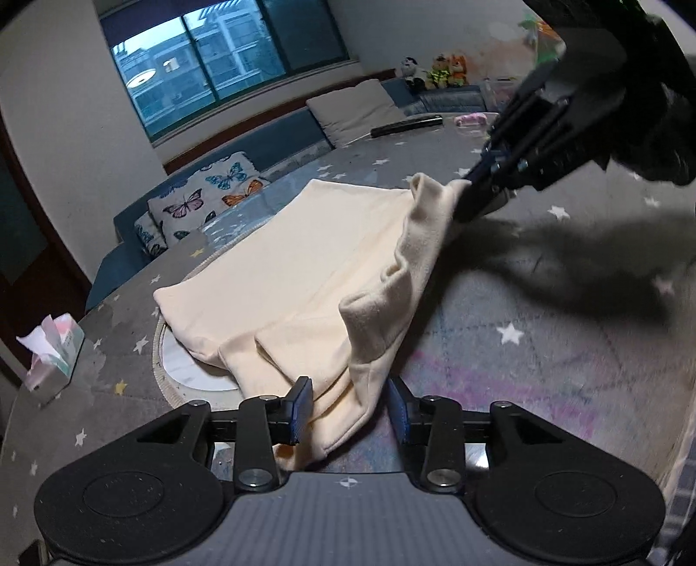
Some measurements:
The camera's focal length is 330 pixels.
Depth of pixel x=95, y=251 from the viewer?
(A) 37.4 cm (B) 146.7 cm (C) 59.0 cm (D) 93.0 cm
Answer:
B
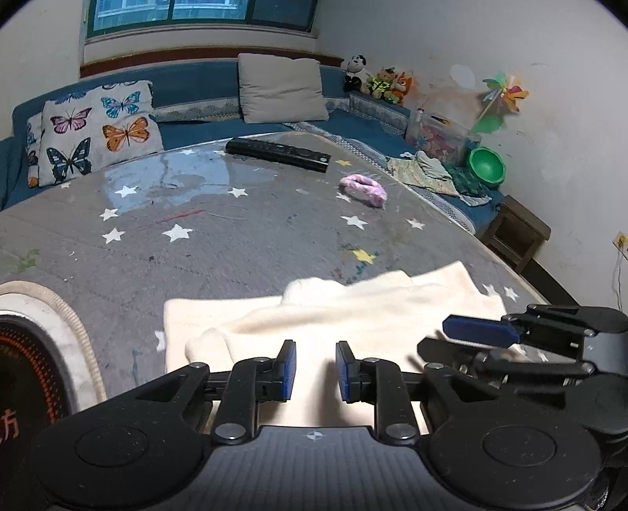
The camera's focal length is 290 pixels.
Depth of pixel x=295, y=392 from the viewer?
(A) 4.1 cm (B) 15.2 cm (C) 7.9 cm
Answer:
B
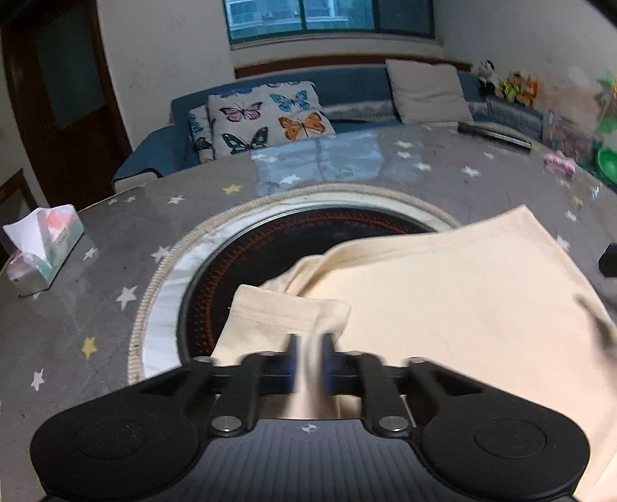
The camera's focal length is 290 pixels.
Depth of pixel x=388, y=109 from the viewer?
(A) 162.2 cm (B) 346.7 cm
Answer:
A
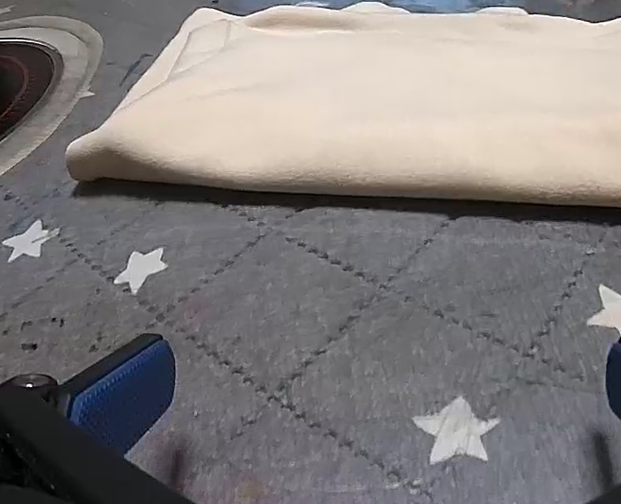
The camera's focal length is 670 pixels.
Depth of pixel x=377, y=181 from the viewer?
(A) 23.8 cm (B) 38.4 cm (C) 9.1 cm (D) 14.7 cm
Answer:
A
